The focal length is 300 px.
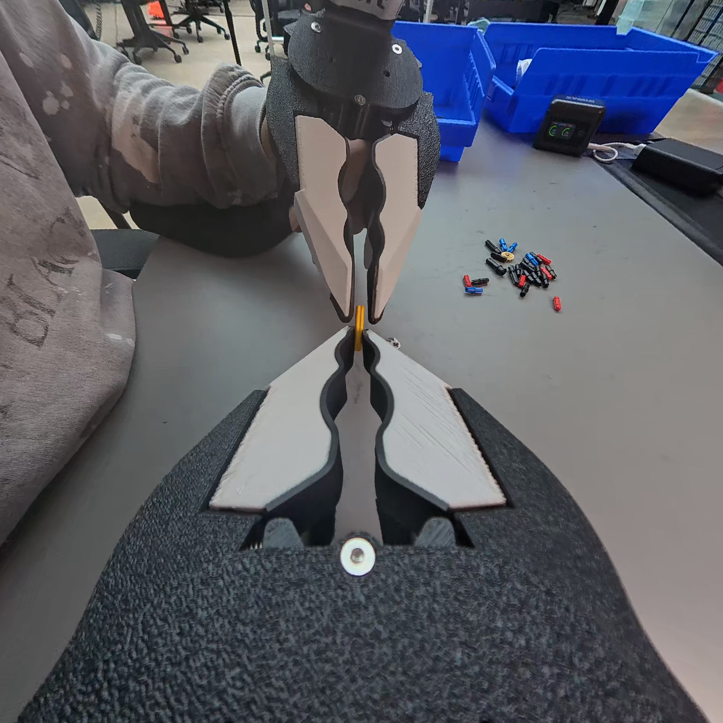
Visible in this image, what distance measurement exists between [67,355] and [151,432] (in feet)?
0.21

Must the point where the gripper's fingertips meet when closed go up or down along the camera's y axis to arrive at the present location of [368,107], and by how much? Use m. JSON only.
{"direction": "up", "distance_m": 0.118}

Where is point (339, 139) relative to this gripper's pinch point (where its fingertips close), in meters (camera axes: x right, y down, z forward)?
(-0.011, -0.098, 0.001)

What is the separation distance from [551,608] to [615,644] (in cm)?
1.1

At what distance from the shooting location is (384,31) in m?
0.17

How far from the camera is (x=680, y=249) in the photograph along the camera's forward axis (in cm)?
32.8

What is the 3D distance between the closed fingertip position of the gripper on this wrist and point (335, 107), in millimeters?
118

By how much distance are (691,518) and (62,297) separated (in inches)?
15.73

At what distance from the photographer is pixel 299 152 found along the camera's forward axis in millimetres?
147

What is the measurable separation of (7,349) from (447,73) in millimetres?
732

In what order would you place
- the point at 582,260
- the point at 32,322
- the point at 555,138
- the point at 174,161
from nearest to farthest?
the point at 32,322, the point at 174,161, the point at 582,260, the point at 555,138

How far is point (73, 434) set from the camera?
16.7 cm

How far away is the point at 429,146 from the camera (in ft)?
0.55

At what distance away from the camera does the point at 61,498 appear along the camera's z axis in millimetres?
168

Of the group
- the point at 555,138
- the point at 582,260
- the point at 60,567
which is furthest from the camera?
the point at 555,138

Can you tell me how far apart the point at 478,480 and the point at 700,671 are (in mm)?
180

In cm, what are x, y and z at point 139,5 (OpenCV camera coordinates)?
(-228.3, -365.5, 311.4)

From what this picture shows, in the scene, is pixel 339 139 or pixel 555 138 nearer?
pixel 339 139

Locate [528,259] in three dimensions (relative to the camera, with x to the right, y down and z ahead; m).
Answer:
(0.167, -0.102, 0.304)

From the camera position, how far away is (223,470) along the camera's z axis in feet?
0.23

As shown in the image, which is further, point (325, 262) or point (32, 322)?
point (32, 322)

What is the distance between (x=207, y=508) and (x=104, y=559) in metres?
0.15

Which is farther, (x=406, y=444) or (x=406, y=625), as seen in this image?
(x=406, y=444)

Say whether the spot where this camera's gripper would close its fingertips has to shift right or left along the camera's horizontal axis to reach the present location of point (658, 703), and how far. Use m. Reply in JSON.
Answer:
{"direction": "right", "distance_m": 0.040}

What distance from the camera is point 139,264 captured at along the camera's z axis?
350 mm

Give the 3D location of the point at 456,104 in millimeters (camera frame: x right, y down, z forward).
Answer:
(176, -474, 559)

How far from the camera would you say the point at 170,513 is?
6.2cm
